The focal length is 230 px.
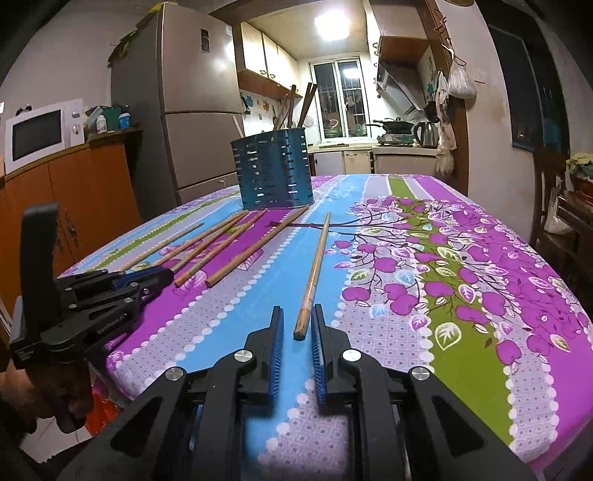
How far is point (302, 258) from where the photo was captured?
21.6cm

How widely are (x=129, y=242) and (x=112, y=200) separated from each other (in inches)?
24.87

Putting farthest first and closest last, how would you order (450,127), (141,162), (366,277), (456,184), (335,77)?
1. (335,77)
2. (456,184)
3. (450,127)
4. (141,162)
5. (366,277)

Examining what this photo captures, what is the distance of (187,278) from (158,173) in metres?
0.92

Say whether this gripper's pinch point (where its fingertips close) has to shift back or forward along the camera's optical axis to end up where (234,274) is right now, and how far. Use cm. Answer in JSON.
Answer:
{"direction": "forward", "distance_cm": 7.7}

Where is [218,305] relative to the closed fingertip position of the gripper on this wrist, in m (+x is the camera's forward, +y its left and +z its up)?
(0.035, 0.059, -0.004)

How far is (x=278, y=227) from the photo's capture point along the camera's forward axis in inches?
11.72

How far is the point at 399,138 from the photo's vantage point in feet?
5.60

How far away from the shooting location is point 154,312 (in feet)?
0.53

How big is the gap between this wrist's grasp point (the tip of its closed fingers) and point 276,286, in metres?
0.05

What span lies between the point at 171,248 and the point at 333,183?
1.400 ft

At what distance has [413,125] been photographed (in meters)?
1.68

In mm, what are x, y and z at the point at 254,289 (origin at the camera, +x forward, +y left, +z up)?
(179, 33, -30)

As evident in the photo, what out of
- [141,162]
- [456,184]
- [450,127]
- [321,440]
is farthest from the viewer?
[456,184]

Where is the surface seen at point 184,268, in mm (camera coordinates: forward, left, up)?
(233, 123, -18)

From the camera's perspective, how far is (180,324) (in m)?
0.15

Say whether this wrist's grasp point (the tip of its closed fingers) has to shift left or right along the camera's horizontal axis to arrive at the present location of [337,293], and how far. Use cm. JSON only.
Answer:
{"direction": "right", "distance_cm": 2.9}

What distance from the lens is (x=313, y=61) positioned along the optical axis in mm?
2582

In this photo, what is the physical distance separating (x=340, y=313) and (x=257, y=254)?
12.5 centimetres

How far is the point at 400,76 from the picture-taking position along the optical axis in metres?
1.45

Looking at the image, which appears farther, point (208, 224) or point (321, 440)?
point (208, 224)

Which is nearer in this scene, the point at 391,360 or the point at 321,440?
the point at 321,440

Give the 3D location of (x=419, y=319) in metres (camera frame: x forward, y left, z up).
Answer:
(0.120, -0.075, -0.041)

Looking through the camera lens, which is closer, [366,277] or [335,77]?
[366,277]

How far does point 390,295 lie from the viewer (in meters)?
0.15

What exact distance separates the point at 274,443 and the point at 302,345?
0.193ft

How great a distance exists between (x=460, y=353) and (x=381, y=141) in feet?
7.00
